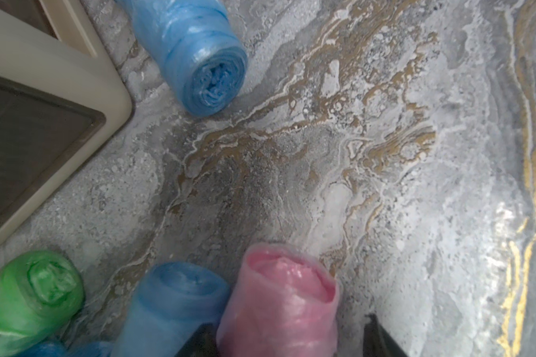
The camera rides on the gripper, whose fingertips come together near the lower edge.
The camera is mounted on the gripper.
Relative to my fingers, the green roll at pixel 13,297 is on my left.
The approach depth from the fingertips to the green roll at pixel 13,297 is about 2.6 cm.
